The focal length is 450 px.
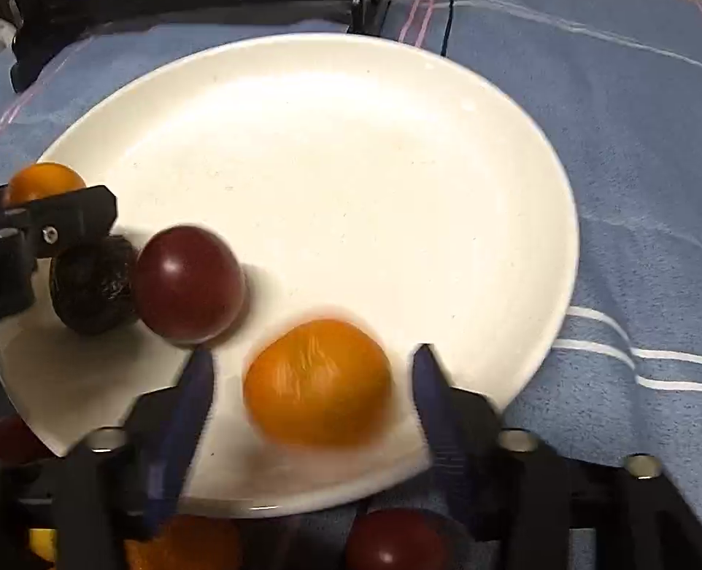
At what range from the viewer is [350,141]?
0.226 meters

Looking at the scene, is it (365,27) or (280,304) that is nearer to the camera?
(280,304)

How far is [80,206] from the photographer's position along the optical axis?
13.1 cm

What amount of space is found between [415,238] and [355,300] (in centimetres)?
3.9

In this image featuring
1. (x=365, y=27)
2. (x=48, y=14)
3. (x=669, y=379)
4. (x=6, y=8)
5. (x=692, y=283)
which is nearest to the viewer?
(x=669, y=379)

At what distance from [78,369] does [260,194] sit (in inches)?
4.61

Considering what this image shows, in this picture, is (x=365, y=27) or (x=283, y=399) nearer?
(x=283, y=399)

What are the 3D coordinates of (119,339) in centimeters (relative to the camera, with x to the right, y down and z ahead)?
(-9.3, 2.4, 16.5)

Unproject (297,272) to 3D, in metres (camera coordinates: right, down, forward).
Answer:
(-0.022, -0.005, 0.183)

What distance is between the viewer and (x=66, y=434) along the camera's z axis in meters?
0.119

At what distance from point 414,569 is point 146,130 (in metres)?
0.254

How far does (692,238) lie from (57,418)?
11.55 inches

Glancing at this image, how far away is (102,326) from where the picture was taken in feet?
0.512

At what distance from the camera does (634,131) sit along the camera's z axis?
0.768 ft

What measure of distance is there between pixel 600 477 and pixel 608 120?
248 millimetres

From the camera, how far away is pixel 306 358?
0.127 m

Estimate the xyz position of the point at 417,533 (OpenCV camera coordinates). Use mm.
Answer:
(20, 70, 111)

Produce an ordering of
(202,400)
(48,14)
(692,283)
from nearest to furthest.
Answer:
(202,400), (692,283), (48,14)

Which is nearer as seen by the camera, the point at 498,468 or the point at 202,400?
the point at 498,468

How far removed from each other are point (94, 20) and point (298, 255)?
1.173ft

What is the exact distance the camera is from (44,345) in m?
0.152

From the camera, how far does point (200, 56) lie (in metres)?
0.240

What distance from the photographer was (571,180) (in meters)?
0.214
